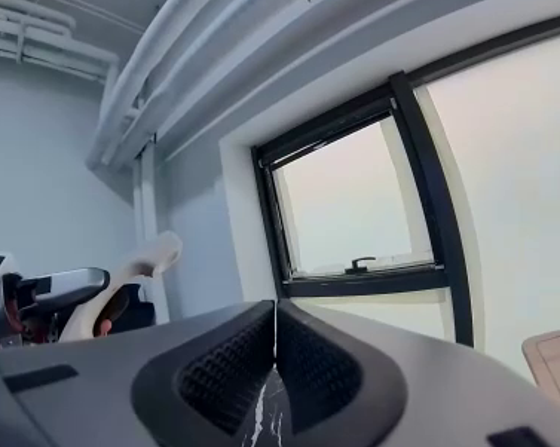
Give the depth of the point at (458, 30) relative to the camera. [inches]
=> Roughly 20.5 inches.
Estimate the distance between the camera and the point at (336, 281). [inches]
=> Maybe 44.8 inches.
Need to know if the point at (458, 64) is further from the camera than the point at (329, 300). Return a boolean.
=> false
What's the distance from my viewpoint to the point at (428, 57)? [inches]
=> About 27.3 inches from the camera.
